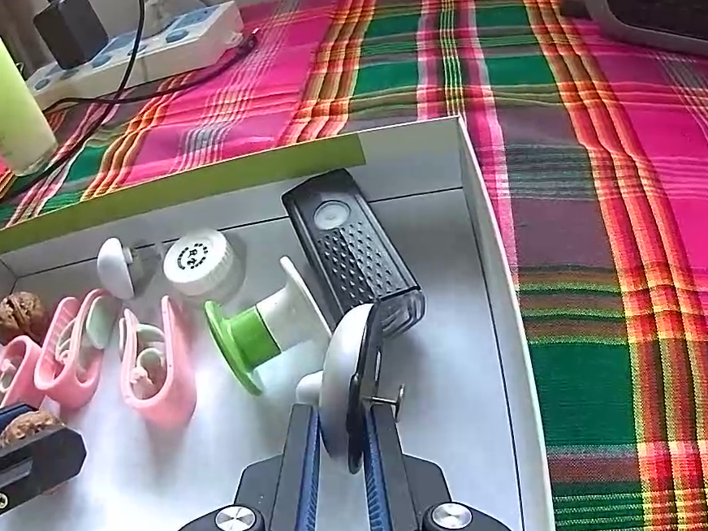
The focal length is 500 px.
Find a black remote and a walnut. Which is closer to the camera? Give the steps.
Black remote: at (354, 258), depth ~ 15.5 cm
Walnut: at (20, 317), depth ~ 18.6 cm
Comparison: 15.5 < 18.6
Closer to the camera: black remote
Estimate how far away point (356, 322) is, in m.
0.119
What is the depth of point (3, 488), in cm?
11.5
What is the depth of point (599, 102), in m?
0.210
